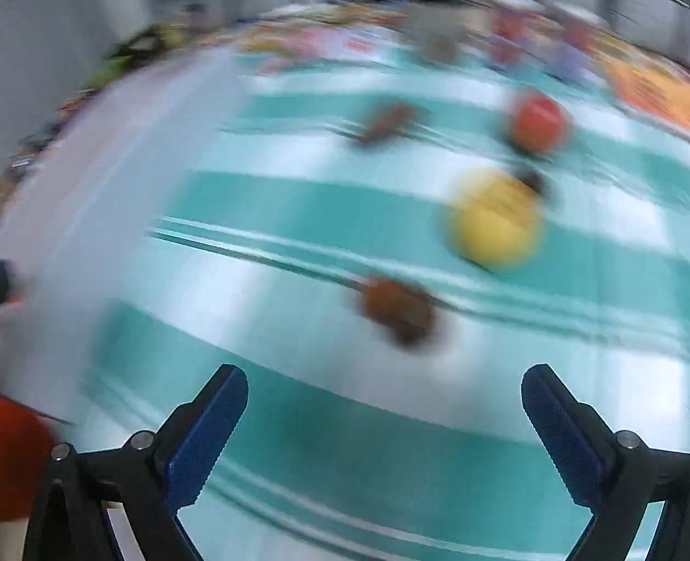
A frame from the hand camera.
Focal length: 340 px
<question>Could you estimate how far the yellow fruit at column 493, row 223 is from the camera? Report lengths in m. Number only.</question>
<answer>0.20</answer>
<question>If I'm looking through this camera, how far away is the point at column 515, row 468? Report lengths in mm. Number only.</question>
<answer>156</answer>
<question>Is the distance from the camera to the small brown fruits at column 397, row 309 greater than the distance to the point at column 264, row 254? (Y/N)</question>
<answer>N.</answer>
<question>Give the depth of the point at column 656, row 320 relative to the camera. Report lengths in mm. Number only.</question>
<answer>173</answer>
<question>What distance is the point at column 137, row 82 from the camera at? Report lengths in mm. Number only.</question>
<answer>427</answer>
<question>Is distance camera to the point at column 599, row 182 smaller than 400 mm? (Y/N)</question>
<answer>Y.</answer>
